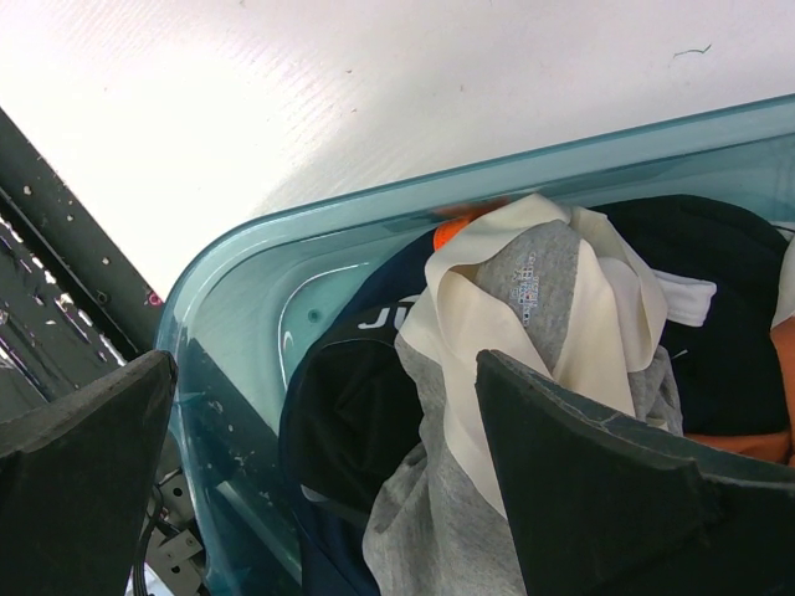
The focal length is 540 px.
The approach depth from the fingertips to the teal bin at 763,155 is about 0.115 m.
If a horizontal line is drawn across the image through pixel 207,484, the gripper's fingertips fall above it.
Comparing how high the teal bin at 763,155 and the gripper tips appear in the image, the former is higher.
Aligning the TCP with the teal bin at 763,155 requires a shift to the right.
